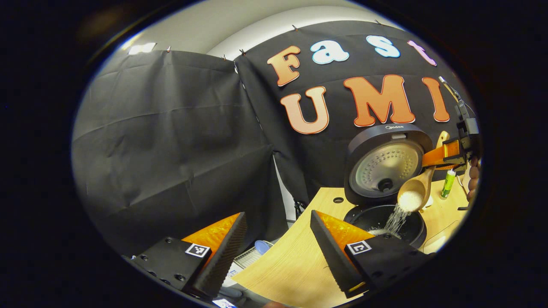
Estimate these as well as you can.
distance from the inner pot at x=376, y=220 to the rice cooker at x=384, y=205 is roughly 2.4in
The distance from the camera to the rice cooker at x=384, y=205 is 10.7in.
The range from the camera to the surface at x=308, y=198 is 46.6in.
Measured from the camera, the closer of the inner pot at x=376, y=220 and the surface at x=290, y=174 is the inner pot at x=376, y=220.
